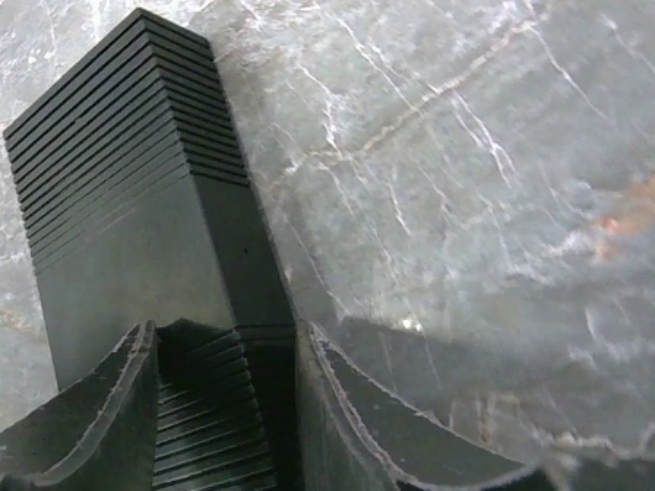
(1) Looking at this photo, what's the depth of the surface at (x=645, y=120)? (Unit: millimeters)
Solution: About 128 mm
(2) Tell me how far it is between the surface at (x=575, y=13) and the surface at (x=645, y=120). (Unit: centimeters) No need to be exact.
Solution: About 3 cm
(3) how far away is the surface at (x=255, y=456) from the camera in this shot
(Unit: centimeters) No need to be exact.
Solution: About 14 cm
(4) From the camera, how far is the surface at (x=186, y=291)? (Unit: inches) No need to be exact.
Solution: About 6 in
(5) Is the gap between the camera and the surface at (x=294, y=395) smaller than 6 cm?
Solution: Nope
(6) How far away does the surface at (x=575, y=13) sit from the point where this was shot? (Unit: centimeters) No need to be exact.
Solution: About 14 cm
